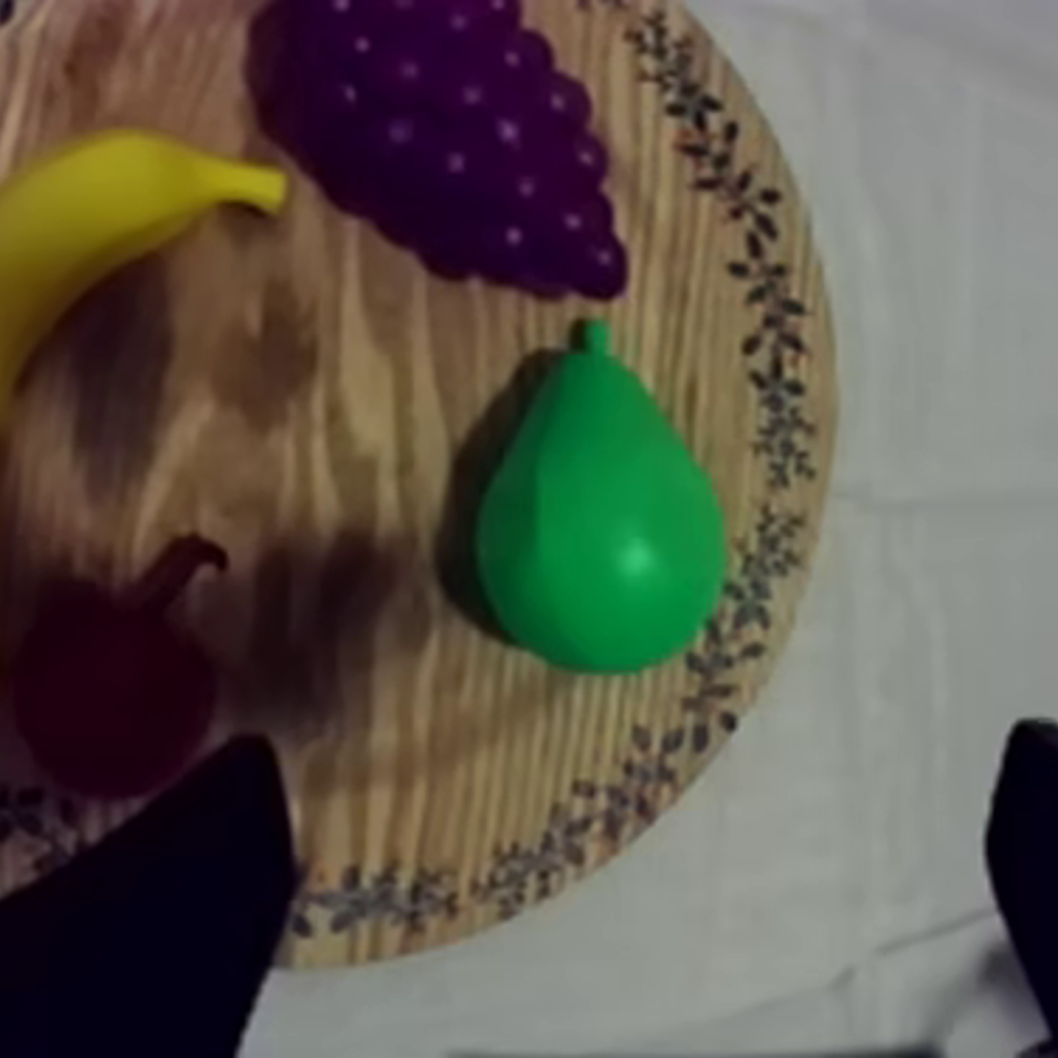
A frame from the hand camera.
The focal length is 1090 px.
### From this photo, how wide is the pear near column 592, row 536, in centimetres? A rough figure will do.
6 centimetres

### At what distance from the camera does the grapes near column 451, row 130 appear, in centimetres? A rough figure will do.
25 centimetres

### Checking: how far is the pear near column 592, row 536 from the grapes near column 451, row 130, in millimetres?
106 millimetres

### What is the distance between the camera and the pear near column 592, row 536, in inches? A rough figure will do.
10 inches

